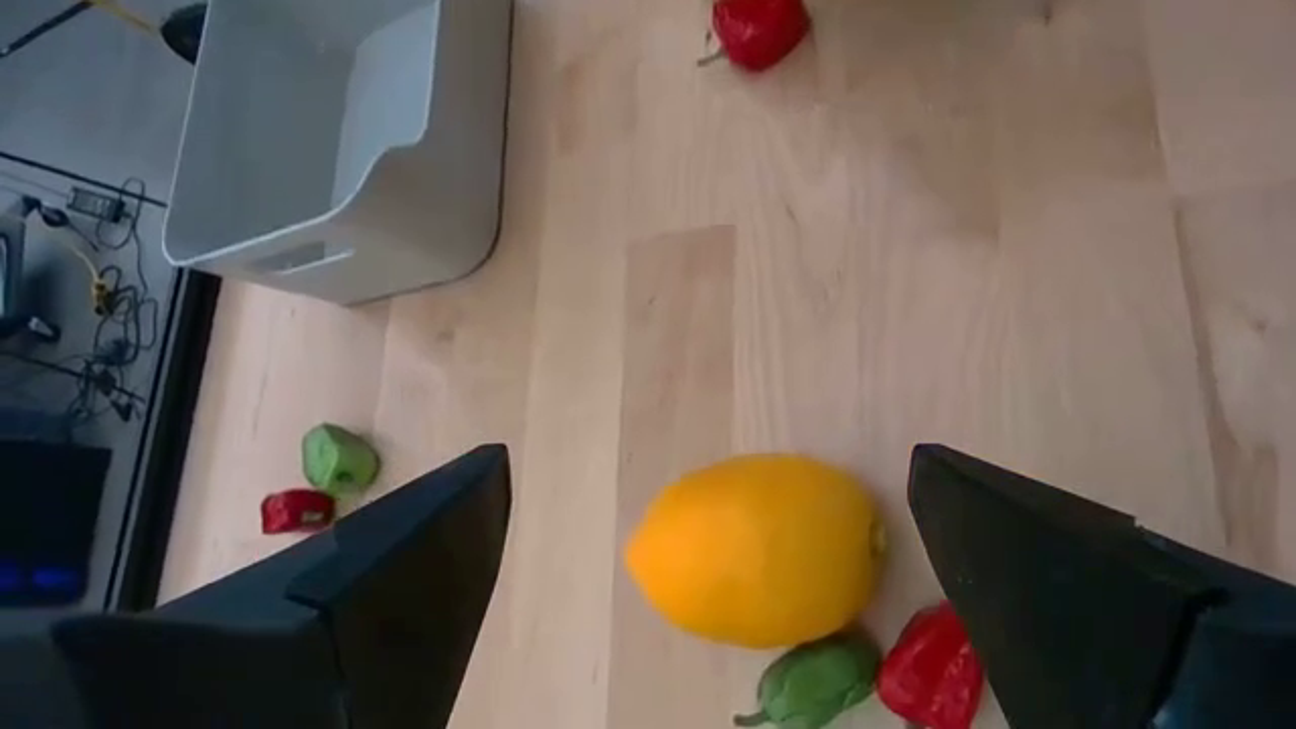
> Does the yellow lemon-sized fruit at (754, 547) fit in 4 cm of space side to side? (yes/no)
no
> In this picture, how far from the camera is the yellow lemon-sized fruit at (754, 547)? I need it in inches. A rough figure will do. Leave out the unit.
7
